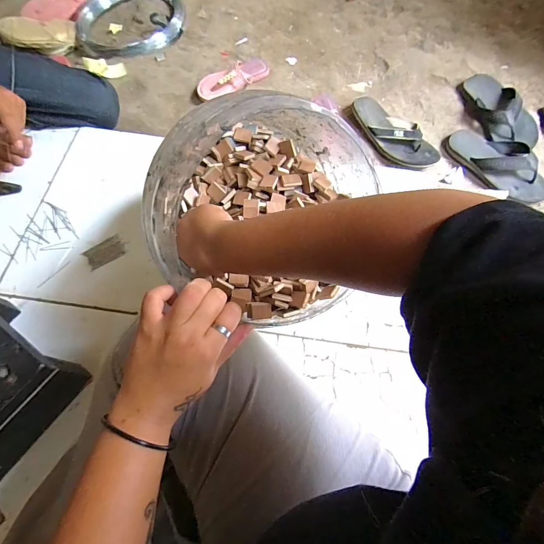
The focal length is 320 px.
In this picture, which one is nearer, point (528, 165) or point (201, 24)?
point (528, 165)

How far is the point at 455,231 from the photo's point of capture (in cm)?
18.2

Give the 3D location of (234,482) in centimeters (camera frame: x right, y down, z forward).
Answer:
(-3.7, 20.6, 31.6)

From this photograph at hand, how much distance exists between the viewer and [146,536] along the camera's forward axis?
0.747 feet

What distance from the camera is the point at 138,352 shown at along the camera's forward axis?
261mm

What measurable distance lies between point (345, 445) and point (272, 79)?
3.099ft

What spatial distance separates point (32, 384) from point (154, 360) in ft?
0.803

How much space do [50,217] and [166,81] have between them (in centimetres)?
52.9

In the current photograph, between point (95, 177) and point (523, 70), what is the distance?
1161 mm

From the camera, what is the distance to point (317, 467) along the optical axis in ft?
1.065

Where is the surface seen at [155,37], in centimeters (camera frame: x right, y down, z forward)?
(-36.2, -72.9, 100.5)

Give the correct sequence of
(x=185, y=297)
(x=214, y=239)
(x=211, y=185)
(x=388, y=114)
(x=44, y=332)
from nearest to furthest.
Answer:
(x=185, y=297)
(x=214, y=239)
(x=211, y=185)
(x=44, y=332)
(x=388, y=114)

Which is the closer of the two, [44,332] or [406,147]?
[44,332]

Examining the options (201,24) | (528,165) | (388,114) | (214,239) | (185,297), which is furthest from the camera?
(201,24)

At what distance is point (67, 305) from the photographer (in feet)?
1.827

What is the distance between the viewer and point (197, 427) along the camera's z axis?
1.069 feet

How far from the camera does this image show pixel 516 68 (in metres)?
0.911

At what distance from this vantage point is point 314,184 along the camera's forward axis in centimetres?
42.3

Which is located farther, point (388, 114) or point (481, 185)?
point (388, 114)

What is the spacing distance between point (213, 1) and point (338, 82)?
0.558 metres

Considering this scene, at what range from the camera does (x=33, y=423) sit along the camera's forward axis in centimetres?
47.2

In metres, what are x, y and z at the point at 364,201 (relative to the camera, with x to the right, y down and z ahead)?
(0.065, -0.050, 0.228)

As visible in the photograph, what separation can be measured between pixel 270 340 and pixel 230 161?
0.293m
